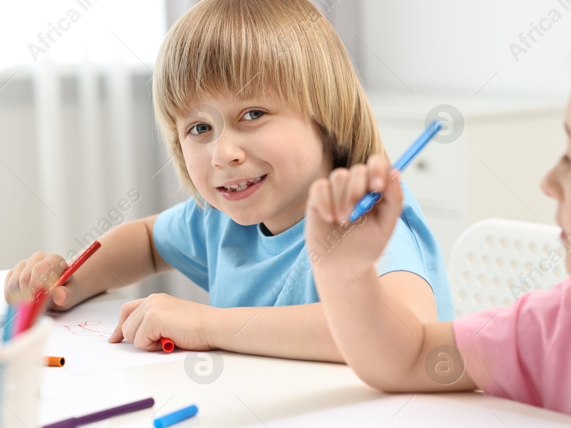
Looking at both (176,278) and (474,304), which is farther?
(176,278)

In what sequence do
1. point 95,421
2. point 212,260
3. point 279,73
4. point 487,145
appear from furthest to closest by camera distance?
point 487,145, point 212,260, point 279,73, point 95,421

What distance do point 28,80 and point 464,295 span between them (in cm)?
150

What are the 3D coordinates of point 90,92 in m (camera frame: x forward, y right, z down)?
(2.51, -0.50, -0.31)

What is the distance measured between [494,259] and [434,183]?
97 cm

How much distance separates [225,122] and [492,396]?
50 centimetres

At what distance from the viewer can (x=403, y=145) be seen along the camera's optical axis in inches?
90.3

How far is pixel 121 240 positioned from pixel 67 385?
554 millimetres

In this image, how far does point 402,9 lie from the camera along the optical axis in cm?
280

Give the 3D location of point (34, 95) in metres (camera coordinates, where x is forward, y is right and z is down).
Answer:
(2.47, -0.64, -0.30)

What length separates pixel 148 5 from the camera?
2566mm

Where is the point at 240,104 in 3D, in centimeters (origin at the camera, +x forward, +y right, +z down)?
(113, -5, -13)

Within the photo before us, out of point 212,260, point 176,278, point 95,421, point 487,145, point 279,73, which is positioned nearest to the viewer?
point 95,421

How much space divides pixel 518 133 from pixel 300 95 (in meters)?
1.20

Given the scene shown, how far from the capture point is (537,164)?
2269mm

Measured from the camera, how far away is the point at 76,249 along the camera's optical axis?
2470mm

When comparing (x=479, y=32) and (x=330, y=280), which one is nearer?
(x=330, y=280)

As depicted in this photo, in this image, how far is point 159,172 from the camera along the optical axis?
105 inches

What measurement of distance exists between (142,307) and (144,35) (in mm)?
1689

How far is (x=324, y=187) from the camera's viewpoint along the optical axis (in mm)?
756

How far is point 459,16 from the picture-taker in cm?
260

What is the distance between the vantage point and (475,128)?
84.6 inches
